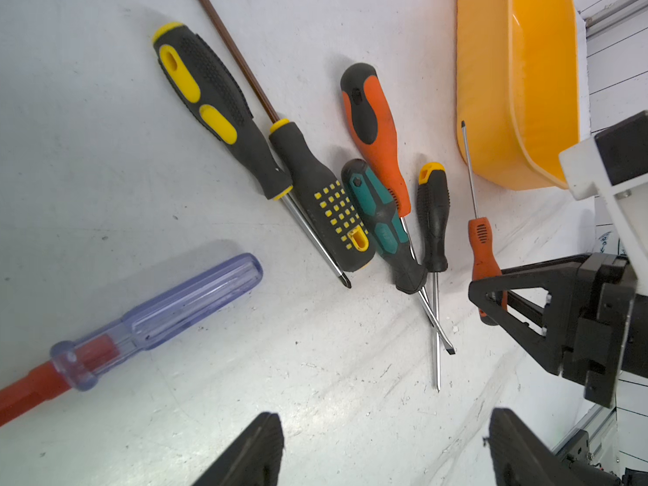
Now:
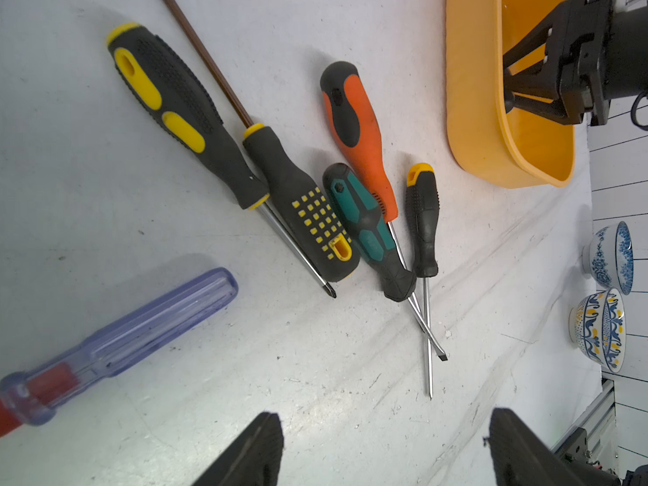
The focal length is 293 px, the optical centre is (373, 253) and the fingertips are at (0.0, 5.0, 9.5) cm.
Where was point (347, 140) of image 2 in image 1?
[364, 138]
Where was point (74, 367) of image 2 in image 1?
[115, 339]
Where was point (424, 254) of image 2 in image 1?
[434, 249]
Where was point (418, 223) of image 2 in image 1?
[428, 219]
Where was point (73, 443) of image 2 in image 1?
[110, 412]
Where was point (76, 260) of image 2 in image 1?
[117, 240]
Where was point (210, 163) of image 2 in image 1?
[240, 154]
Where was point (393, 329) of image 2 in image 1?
[403, 321]
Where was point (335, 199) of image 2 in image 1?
[353, 192]
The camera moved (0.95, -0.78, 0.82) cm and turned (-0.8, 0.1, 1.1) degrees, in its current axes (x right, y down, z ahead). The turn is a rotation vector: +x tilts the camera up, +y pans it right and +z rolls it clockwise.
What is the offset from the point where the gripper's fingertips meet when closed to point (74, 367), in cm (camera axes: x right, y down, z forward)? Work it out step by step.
Same point in image 1: (115, 339)
Lens distortion: small
Corrected for the turn = (115, 339) rotated by (0.8, -0.1, -1.1) degrees = (117, 340)
Shift in x = 117 - 74 = 43 px
Pixels from centre = 117 - 373 = -256 px
Depth = (focal length * move right - pixels from centre * move ahead) / shift = (293 * 0.95 - (-256) * 0.82) / 43 = (278.35 - (-209.92)) / 43 = 488.27 / 43 = 11.4 cm
Right of the camera ~ -11.7 cm
Down from the camera ~ 4.1 cm
From the fingertips = (right, down, depth) - fingertips = (-11.7, 4.1, 11.4) - (0.0, 5.0, 9.5) = (-11.7, -0.9, 1.9) cm
If I closed now, would that point be between the fingertips? no
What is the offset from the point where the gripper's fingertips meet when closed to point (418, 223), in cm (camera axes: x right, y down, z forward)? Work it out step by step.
Same point in image 1: (428, 219)
Lens distortion: small
Corrected for the turn = (428, 219) rotated by (0.8, -0.1, -1.1) degrees = (427, 214)
Shift in x = 427 - 418 = 9 px, too small to triangulate
Depth by eye ~ 23.3 cm
Right of the camera ~ 3.5 cm
Down from the camera ~ -2.2 cm
From the fingertips = (right, down, depth) - fingertips = (3.5, -2.2, 23.3) - (0.0, 5.0, 9.5) = (3.5, -7.2, 13.8) cm
If I closed now, would that point be between the fingertips? no
